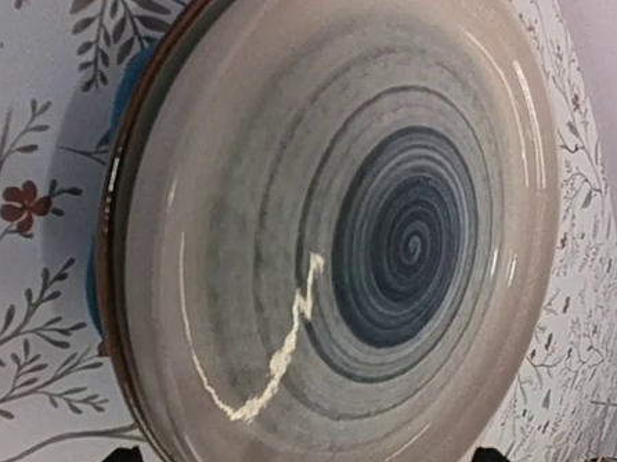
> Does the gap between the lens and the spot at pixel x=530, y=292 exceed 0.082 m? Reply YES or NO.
YES
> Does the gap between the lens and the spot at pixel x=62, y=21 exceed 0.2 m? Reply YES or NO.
NO
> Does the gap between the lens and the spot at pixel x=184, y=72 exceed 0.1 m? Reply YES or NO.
NO
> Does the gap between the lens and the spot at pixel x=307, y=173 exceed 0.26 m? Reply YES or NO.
NO
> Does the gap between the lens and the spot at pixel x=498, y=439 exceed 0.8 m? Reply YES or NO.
NO
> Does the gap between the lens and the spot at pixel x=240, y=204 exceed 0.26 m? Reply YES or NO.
NO
